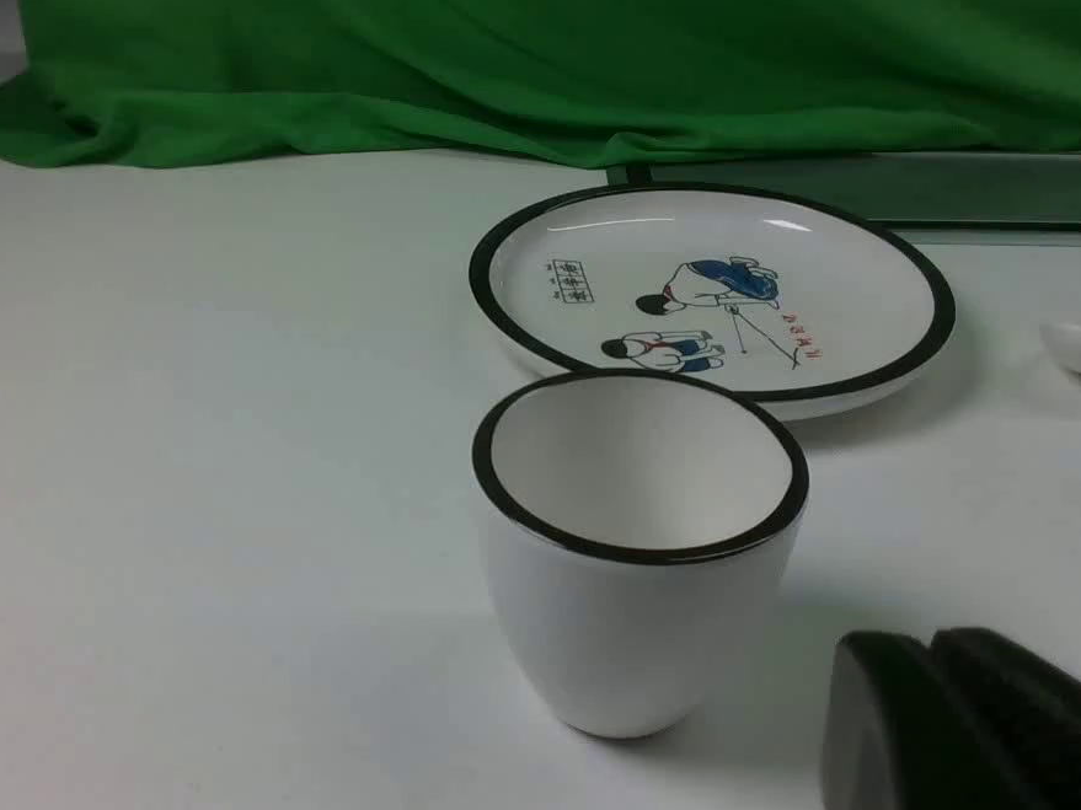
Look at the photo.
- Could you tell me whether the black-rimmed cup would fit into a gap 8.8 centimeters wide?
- Yes
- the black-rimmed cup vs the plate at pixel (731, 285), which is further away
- I'd go with the plate.
